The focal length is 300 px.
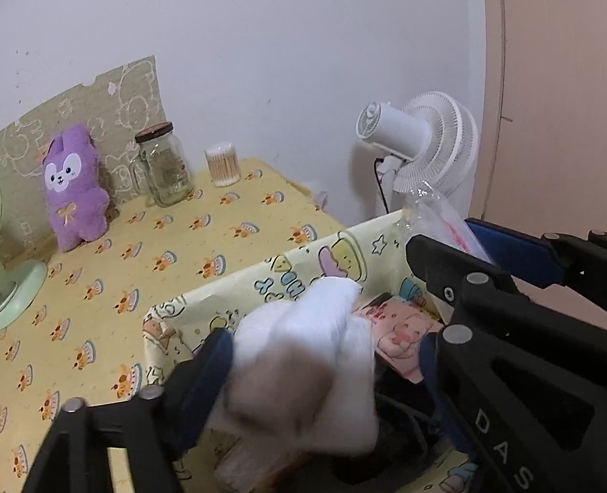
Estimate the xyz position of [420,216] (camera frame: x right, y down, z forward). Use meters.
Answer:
(0.052, -0.013, 0.125)

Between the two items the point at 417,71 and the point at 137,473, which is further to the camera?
the point at 417,71

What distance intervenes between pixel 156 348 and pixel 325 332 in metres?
0.09

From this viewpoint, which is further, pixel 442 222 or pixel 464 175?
pixel 464 175

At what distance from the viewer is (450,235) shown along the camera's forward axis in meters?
0.11

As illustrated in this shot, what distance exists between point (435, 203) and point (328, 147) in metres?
0.67

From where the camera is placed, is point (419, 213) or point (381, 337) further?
point (381, 337)

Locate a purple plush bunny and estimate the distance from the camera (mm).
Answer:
(73, 186), 402 mm

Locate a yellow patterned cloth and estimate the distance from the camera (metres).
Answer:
(93, 283), 0.350 metres

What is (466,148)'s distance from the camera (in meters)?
0.54

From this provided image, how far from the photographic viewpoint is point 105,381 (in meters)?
0.22

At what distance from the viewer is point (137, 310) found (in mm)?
299

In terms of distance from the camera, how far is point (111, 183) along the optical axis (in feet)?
1.72

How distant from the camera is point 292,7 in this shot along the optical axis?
0.50 m

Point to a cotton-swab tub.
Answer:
(223, 163)

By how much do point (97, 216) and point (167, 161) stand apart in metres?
0.17

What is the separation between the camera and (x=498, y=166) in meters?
0.94

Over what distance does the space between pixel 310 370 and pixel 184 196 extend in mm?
484

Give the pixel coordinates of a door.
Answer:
(586, 75)

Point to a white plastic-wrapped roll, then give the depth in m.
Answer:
[315, 350], 0.107 m

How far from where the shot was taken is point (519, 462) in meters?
0.03

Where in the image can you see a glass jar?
(166, 172)

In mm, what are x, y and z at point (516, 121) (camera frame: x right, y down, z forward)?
(739, -452, 781)
